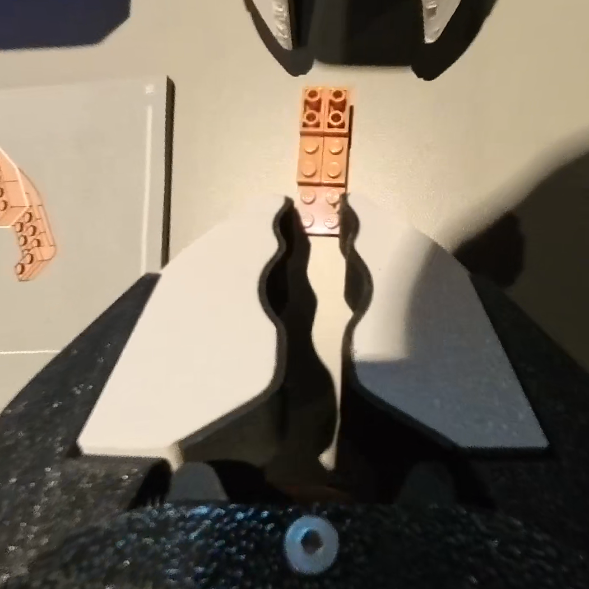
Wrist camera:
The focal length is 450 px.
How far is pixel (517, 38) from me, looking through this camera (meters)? About 0.142 m from the camera.
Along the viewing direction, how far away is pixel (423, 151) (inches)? Pixel (423, 151) sits about 5.7 in away.
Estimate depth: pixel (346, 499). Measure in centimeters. Maybe 13.8 cm.
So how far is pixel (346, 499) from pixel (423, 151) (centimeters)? ~11.0 cm
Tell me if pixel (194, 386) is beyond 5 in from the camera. no
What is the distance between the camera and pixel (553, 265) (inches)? Estimated at 5.3 in.
